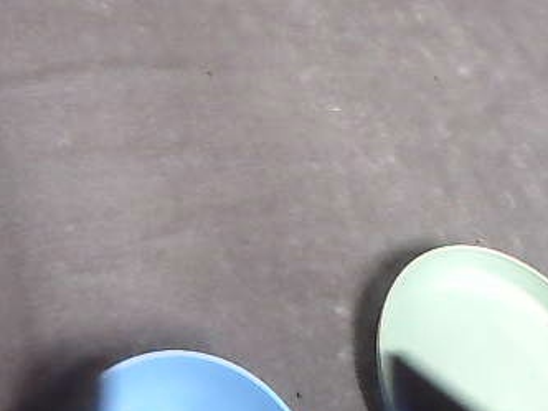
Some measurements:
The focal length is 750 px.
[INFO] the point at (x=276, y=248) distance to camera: 19.2 inches
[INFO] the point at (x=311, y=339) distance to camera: 18.3 inches
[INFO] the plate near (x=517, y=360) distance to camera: 20.6 inches
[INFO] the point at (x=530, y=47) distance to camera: 29.7 inches
